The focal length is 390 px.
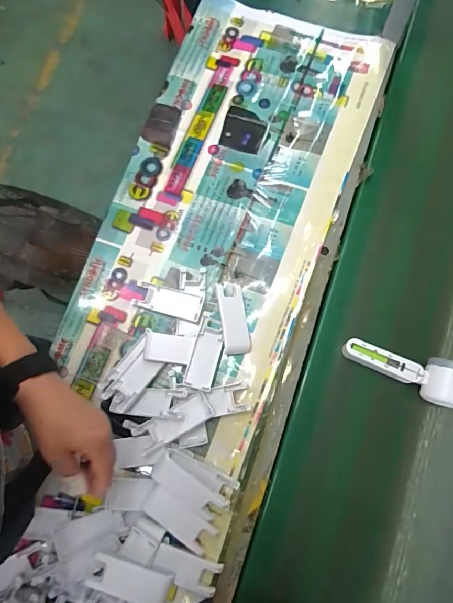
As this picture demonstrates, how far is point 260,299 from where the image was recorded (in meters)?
0.580

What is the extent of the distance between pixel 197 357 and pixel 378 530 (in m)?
0.338

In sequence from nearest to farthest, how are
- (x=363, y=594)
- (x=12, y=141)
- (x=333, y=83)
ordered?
(x=363, y=594) < (x=333, y=83) < (x=12, y=141)

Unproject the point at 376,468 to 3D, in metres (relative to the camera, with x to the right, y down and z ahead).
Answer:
(0.210, 0.233, 0.538)

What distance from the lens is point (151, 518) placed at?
499 millimetres

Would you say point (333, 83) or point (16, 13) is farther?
point (16, 13)

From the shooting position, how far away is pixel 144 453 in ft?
1.641

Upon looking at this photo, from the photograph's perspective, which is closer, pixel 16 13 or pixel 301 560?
pixel 301 560

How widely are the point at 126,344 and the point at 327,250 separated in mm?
328

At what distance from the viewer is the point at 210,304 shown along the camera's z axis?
1.892 feet

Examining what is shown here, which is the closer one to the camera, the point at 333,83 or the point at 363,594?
the point at 363,594

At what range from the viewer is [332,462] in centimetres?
55.3

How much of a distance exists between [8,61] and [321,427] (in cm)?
181.0

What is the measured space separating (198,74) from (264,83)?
112 mm

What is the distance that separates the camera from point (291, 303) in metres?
0.570

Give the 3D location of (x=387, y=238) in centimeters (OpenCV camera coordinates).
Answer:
(24.9, -9.7, 60.6)

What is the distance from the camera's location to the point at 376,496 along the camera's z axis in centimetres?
53.0

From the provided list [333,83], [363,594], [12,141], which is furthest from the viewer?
[12,141]

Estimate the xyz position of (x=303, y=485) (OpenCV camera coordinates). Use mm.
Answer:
(111, 265, 555)

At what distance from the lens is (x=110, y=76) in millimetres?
1590

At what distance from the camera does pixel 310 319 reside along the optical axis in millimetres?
570

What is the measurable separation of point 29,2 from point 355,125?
1.677 meters

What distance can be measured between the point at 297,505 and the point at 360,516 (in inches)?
3.39
